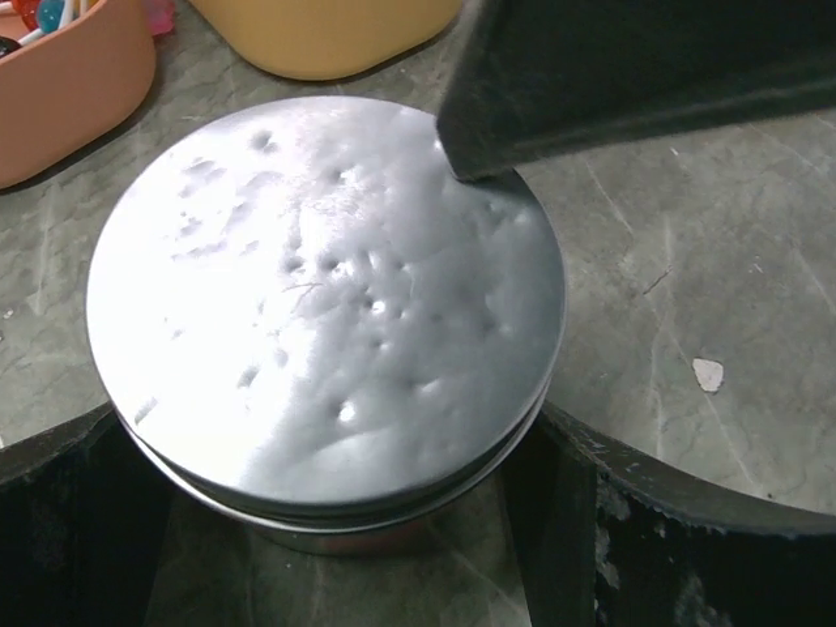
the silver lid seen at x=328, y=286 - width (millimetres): 77
